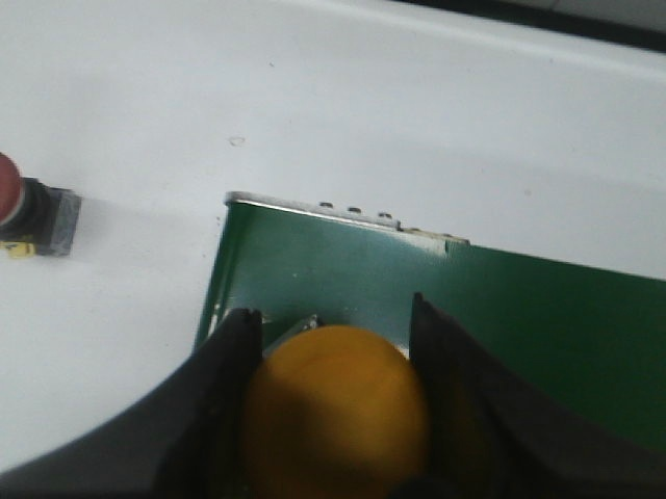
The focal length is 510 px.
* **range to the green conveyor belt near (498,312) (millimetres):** 229
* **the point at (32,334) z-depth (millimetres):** 277
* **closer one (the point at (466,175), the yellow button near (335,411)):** yellow button near (335,411)
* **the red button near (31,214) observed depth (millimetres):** 248
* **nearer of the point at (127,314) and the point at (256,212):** point at (256,212)
